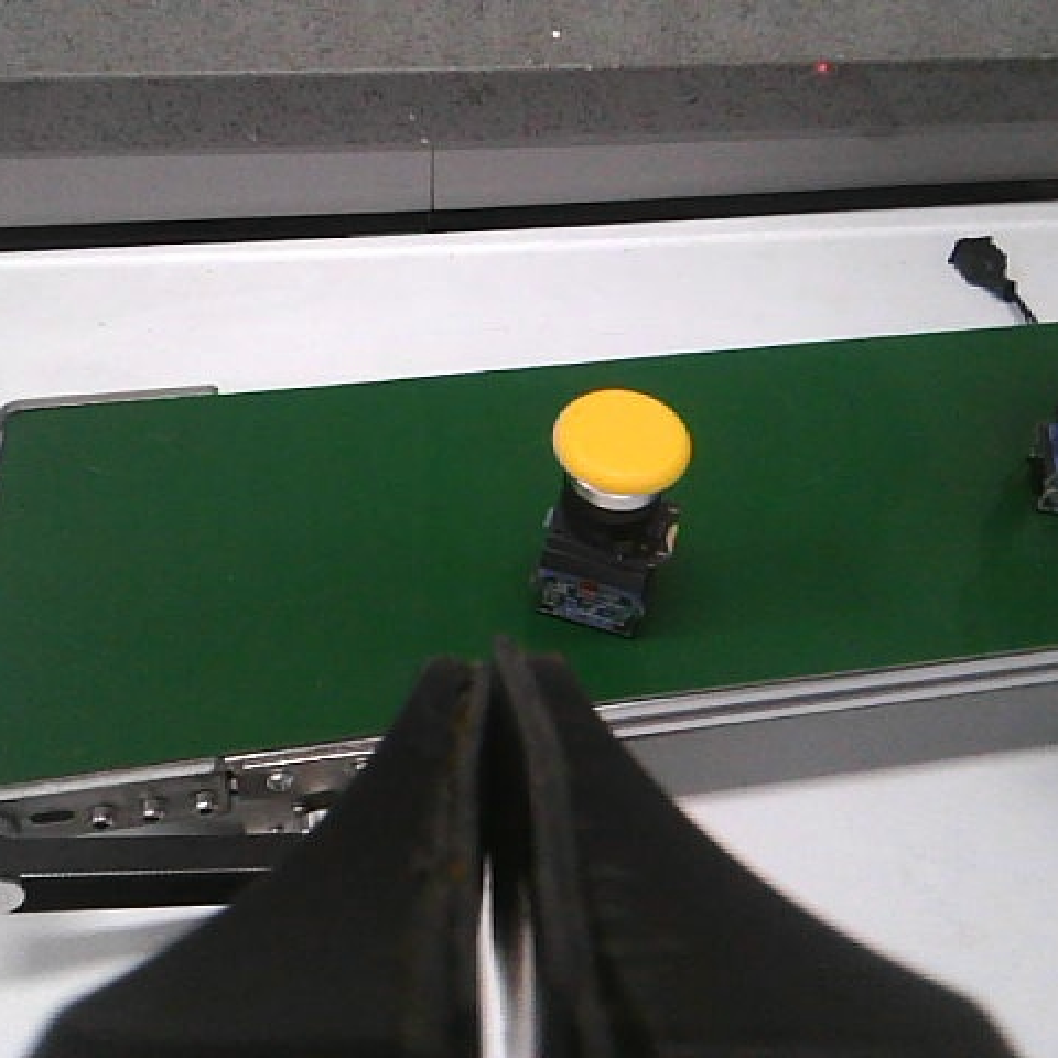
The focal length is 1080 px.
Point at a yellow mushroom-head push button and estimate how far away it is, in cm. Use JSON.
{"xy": [622, 446], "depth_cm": 29.5}
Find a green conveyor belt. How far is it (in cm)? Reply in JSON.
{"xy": [221, 574], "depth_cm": 35.3}
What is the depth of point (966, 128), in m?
0.59
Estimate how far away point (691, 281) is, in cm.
57.1
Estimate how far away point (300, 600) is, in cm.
34.7
